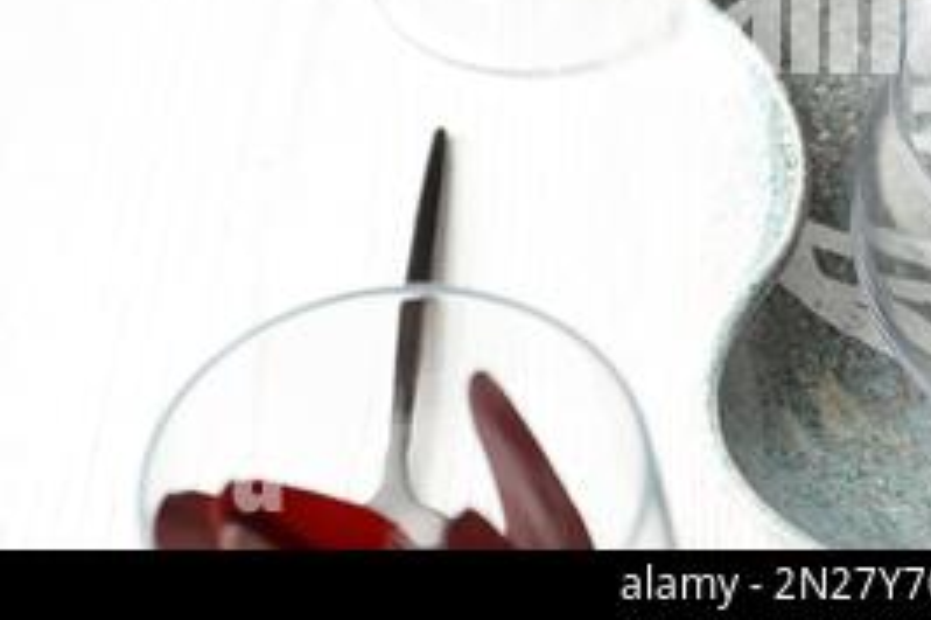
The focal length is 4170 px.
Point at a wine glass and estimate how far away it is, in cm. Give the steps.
Position in the image: (344, 411)
Edges: (169, 404), (645, 432)
Apparent size = sqrt((645 - 169)^2 + (432 - 404)^2) = 477 px
True size ≈ 8.0 cm
Distance = focal length * true size / apparent size = 4170 * 8.0 / 477 = 69.9 cm
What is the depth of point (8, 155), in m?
0.87
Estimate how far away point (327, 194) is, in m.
0.86
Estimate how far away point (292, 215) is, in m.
0.86
